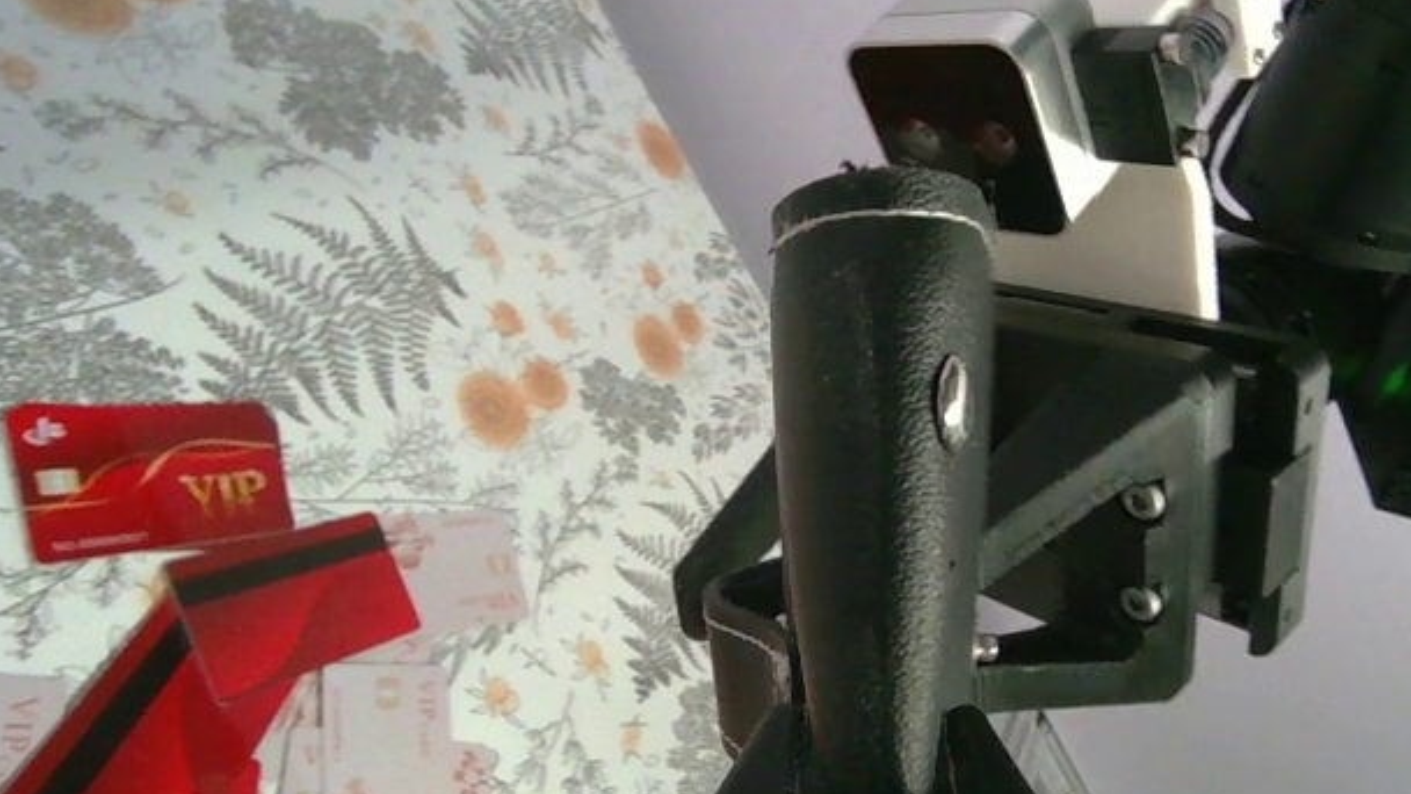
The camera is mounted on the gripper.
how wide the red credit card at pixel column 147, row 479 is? 2.0 inches
